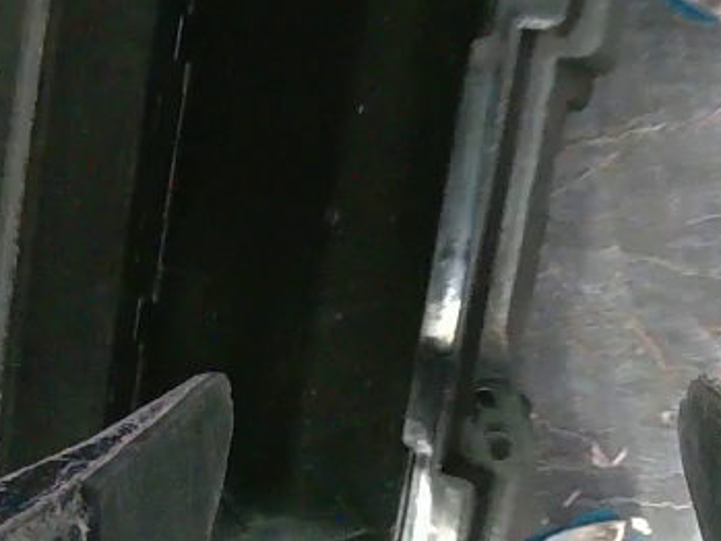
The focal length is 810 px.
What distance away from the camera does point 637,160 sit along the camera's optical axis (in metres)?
0.259

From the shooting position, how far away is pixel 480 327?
0.186 metres

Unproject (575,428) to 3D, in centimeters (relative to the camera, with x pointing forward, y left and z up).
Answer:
(26.8, -7.3, -5.4)

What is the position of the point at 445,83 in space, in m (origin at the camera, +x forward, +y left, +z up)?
(0.286, -0.030, 0.066)

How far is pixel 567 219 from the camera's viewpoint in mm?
270

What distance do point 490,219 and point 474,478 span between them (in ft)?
0.196

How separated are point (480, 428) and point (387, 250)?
0.119 metres

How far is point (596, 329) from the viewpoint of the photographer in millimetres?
265

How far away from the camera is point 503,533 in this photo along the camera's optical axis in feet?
0.598

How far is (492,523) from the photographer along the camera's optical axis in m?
0.183

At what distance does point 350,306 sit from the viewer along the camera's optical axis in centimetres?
30.0

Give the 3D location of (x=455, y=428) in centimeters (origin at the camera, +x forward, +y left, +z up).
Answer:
(18.3, -2.2, -3.6)

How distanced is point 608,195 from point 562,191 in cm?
1.6

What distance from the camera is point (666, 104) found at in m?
0.255

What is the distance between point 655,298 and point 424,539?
12.1 centimetres

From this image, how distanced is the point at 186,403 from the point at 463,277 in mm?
74

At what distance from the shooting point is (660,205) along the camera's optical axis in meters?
0.255

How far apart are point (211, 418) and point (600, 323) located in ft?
0.532
